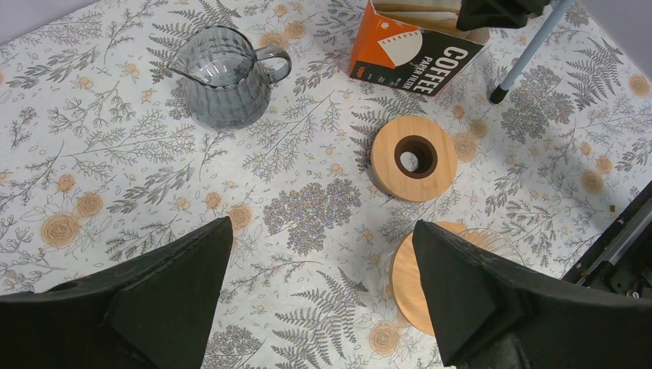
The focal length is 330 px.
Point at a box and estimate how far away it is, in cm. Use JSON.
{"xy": [410, 54], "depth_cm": 41.1}
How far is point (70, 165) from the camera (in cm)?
39.9
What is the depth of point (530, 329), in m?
0.066
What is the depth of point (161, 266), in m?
0.090
